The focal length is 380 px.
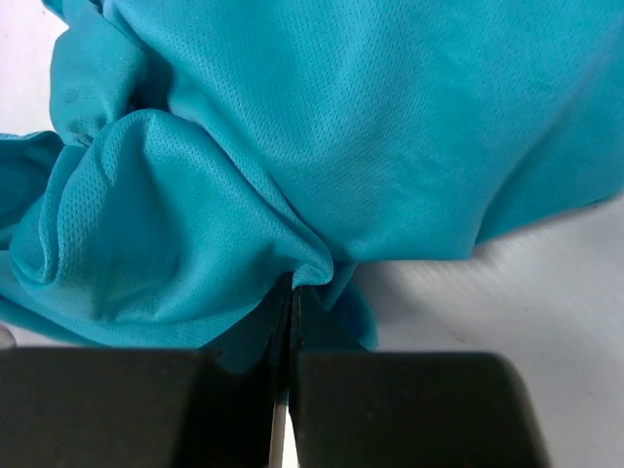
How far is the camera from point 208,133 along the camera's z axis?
12.6 centimetres

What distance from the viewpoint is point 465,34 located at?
4.22 inches

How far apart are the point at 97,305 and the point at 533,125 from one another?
14.8cm

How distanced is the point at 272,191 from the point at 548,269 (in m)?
0.10

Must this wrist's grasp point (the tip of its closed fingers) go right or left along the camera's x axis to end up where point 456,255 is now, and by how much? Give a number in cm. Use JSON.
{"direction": "right", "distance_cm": 5.6}

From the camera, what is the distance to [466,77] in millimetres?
109

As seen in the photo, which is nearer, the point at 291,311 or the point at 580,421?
the point at 291,311

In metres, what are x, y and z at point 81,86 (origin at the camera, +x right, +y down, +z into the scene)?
(-0.087, -0.058, 0.142)

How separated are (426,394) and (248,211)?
98 millimetres

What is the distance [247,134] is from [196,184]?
0.02 m

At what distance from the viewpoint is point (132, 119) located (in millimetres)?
120

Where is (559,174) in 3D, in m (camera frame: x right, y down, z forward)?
(0.077, -0.020, 0.117)

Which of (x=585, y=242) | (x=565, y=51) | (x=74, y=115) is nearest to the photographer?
(x=565, y=51)

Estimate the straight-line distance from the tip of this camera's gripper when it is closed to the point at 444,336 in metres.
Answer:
0.07

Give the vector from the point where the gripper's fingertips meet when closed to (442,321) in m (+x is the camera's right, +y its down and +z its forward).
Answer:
(0.060, 0.017, 0.007)

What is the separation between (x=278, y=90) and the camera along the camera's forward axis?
117mm

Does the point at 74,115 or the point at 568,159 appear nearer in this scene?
the point at 568,159

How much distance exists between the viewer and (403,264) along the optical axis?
0.538 ft

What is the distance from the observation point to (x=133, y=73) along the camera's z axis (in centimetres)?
13.4

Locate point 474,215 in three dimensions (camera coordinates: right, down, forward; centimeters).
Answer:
(5.2, -0.8, 12.2)

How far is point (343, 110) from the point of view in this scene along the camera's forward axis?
11.3 cm

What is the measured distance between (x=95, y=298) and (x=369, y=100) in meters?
0.11

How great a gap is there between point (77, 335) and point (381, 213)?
0.421 feet

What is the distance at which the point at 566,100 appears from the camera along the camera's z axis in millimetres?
104

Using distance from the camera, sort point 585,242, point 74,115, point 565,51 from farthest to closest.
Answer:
1. point 74,115
2. point 585,242
3. point 565,51

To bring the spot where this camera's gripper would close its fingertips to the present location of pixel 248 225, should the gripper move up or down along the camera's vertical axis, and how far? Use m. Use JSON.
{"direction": "up", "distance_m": 0.021}

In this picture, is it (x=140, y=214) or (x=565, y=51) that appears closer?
(x=565, y=51)
